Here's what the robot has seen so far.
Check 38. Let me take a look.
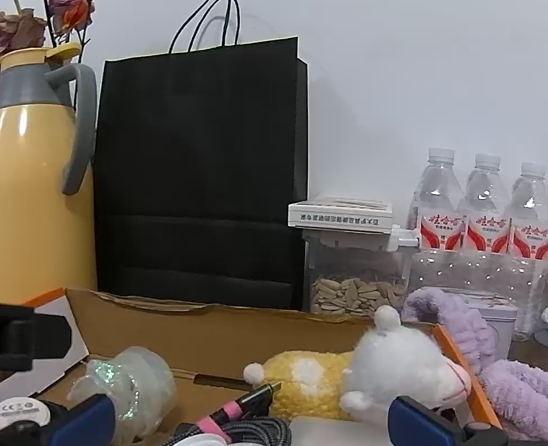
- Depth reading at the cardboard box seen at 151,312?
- 13.3in
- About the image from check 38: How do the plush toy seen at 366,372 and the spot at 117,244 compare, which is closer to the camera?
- the plush toy seen at 366,372
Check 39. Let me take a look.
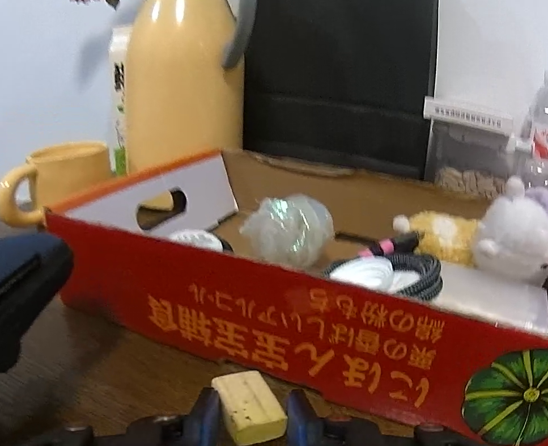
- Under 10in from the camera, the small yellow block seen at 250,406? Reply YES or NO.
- YES
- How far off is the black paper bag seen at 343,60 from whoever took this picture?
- 19.4in
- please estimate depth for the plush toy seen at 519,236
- 8.7in
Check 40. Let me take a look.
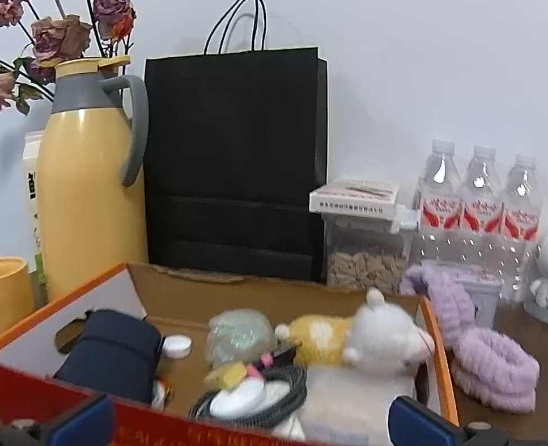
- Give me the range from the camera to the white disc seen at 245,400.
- 10.7in
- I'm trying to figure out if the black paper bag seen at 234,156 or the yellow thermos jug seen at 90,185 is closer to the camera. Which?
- the yellow thermos jug
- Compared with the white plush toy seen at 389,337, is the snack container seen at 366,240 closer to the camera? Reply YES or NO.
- NO
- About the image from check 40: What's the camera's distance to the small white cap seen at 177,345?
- 15.9in
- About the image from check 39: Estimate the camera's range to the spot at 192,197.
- 15.2in
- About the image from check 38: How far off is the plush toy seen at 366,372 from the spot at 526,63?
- 20.3in
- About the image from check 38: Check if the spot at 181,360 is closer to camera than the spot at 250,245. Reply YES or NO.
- YES
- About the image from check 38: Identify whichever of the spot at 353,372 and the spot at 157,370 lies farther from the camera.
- the spot at 157,370
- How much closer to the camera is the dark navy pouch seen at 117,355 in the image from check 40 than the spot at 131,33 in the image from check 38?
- 11.2in
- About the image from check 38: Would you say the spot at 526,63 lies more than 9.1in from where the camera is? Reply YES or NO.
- YES
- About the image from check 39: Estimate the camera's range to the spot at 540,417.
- 5.9in
